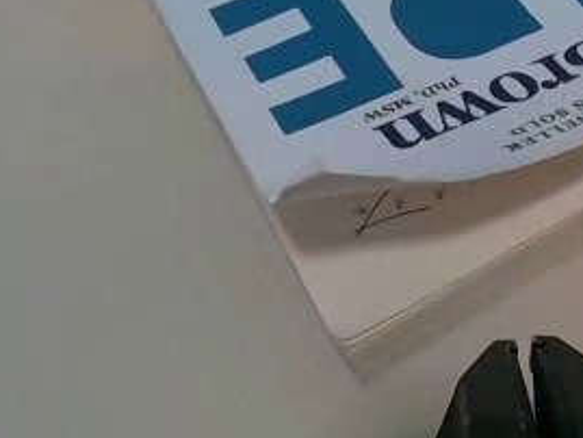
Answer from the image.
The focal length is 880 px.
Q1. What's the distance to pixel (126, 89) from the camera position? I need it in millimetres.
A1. 221 mm

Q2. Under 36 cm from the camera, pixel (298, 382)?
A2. yes

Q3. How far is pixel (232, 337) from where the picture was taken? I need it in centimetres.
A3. 17.8 cm

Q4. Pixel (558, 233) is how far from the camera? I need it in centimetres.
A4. 15.4 cm

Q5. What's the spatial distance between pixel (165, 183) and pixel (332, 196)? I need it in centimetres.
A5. 6.0 cm

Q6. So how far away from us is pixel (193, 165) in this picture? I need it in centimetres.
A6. 20.2 cm

